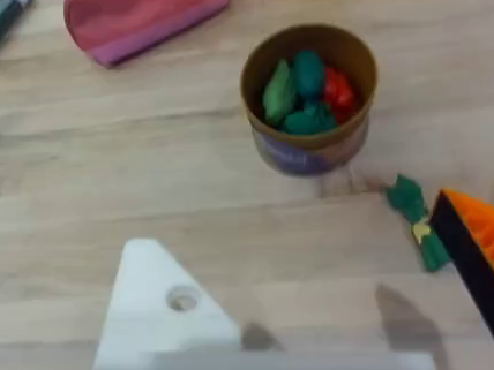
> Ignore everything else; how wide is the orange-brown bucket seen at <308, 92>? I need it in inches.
5.6 inches
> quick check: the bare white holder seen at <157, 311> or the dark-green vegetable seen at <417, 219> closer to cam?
the bare white holder
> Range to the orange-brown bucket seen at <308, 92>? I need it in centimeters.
47.6 centimeters
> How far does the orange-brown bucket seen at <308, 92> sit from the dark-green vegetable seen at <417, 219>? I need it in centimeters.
18.6 centimeters
